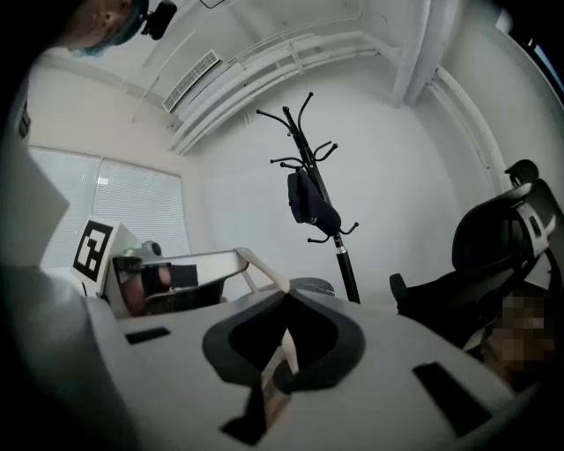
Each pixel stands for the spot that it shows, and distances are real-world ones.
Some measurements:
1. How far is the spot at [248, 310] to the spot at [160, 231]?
It comes to 1869 mm.
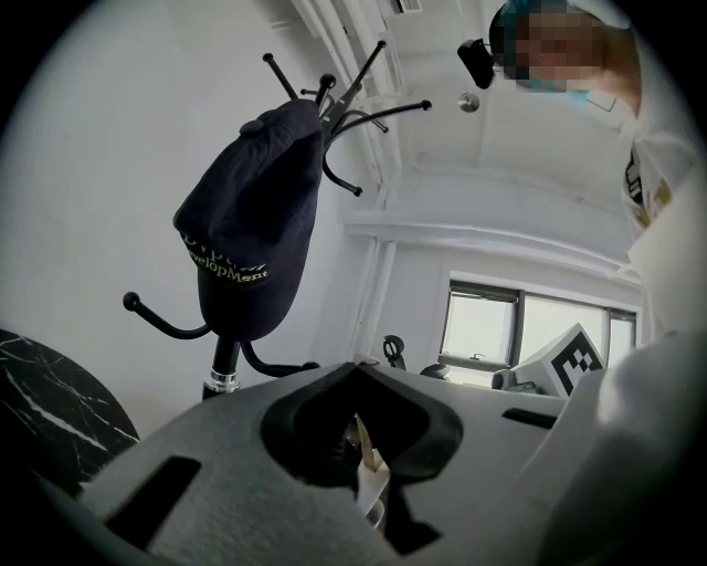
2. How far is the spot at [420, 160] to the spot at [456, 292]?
It comes to 1822 mm.
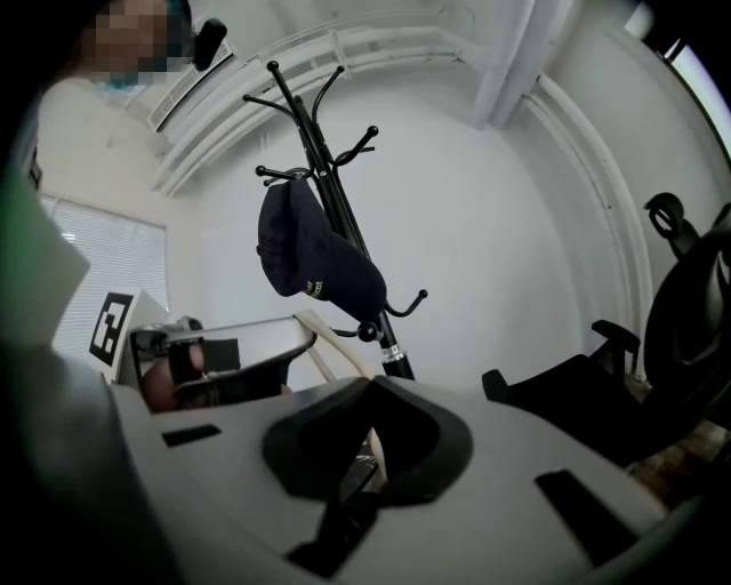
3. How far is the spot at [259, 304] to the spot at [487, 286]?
It comes to 1395 mm.
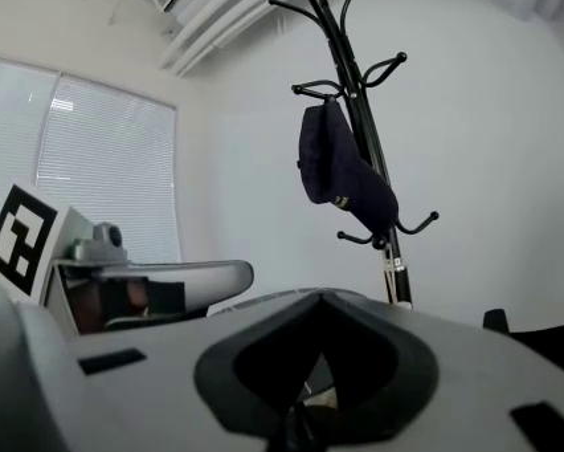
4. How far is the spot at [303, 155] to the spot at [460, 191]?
It comes to 819 mm.
